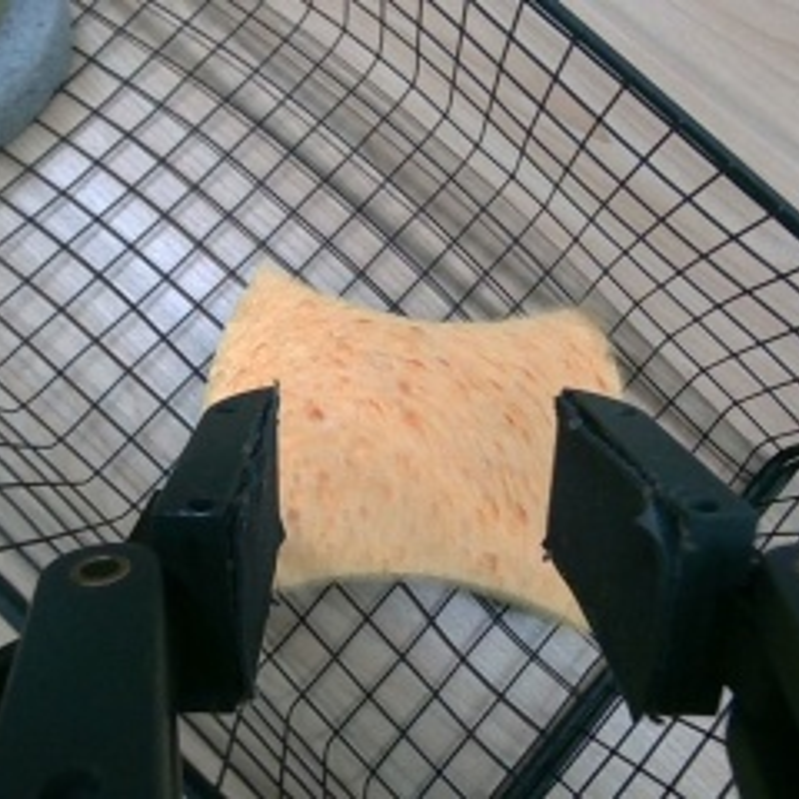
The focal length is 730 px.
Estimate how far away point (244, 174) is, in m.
0.207
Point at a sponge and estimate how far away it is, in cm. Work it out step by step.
Location: (417, 417)
Edges: (389, 575), (423, 324)
Span in the image = sqrt((423 - 389)^2 + (575 - 324)^2) = 253 px
Actual span ≈ 5.6 cm
Depth = focal length * actual span / span in the image = 730 * 5.6 / 253 = 16.2 cm
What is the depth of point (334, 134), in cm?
21.1
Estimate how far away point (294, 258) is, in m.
0.204
